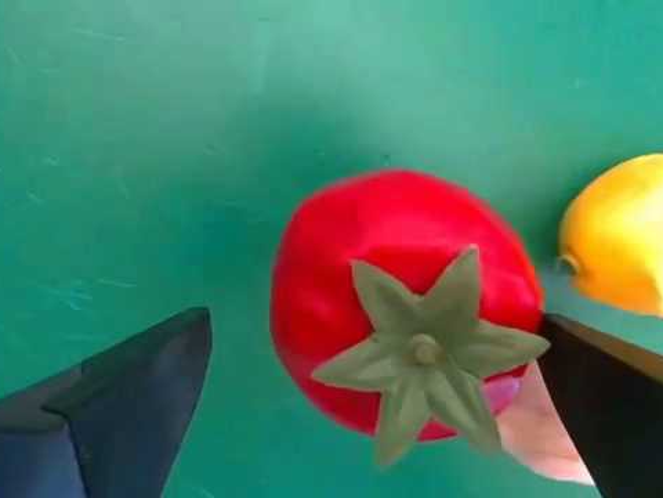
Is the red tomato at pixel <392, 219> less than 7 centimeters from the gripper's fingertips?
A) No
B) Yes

B) Yes

